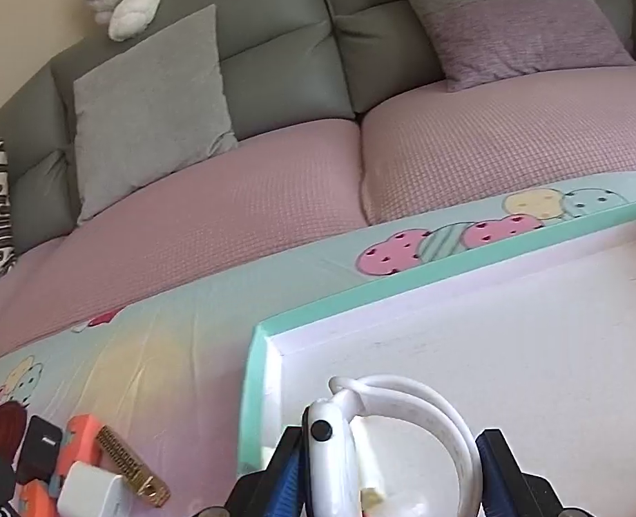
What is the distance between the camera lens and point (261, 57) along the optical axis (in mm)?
895

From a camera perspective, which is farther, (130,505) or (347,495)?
(130,505)

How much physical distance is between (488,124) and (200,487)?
0.496m

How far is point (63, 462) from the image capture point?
24.9 cm

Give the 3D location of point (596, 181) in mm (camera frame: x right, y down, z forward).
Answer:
(240, -78, 315)

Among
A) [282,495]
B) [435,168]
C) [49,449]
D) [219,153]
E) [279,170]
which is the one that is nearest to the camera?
[282,495]

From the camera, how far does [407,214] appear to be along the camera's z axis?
44.2 centimetres

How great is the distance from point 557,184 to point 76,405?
0.472 meters

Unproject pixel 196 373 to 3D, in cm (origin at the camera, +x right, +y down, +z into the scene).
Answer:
(-9.1, 8.0, 29.4)

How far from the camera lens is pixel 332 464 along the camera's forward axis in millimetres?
97

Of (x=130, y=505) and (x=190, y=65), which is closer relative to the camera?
(x=130, y=505)

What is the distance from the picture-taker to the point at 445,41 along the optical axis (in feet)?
2.275

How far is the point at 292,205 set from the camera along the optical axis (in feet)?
1.652

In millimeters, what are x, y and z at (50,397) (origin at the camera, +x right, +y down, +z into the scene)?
(-273, 122, 347)

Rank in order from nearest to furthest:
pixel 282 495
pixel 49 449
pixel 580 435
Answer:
pixel 282 495, pixel 580 435, pixel 49 449

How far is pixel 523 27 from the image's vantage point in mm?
640

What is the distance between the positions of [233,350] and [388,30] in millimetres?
786

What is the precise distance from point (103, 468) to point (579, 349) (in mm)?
320

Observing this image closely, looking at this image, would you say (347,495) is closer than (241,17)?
Yes

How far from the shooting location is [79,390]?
1.103 ft

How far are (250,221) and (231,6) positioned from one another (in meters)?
0.688

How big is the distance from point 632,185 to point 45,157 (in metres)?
1.340

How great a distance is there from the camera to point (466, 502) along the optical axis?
0.301 feet
